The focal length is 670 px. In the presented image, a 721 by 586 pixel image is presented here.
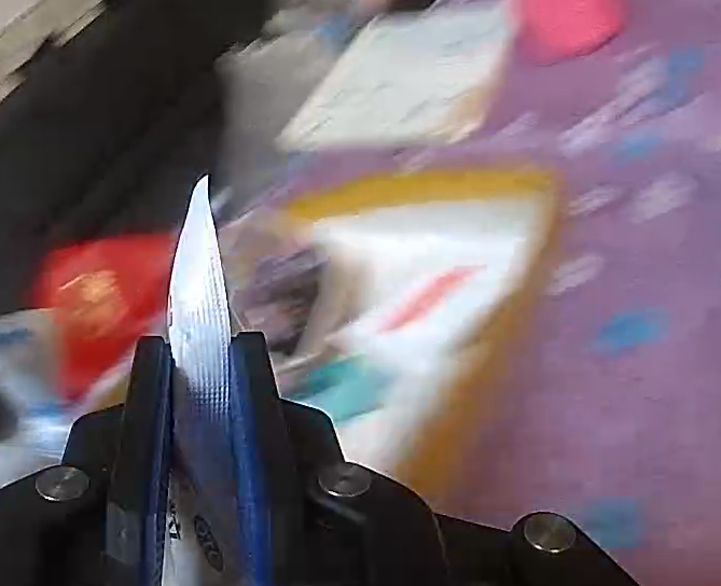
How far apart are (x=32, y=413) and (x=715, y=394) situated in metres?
0.24

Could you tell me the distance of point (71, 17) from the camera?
4.342ft

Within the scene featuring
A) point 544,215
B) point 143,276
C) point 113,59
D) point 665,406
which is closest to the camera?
point 665,406

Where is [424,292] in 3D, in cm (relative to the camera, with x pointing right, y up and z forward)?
(3.3, 0.0, 33.9)

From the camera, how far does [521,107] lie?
41.7 cm

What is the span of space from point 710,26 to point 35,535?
0.44m

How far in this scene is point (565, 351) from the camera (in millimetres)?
273

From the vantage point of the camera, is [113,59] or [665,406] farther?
[113,59]

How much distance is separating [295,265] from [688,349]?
0.21 m

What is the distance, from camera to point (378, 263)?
372 mm

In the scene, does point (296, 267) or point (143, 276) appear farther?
point (143, 276)

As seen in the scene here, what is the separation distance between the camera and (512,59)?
0.46 m

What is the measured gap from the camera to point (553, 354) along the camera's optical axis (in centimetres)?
27.5

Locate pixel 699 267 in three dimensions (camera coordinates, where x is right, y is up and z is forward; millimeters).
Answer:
(148, 5, 261)

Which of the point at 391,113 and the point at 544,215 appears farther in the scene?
the point at 391,113

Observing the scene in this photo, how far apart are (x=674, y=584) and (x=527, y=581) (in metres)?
0.15

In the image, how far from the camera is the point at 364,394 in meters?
0.30

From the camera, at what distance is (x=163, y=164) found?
1.24 m

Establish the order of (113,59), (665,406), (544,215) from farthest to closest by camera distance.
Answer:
1. (113,59)
2. (544,215)
3. (665,406)

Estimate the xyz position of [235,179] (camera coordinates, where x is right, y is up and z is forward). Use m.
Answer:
(-0.210, 0.192, 1.096)

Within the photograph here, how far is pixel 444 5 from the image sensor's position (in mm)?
579

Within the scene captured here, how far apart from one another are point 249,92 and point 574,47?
0.68 meters

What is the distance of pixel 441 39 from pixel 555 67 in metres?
0.14
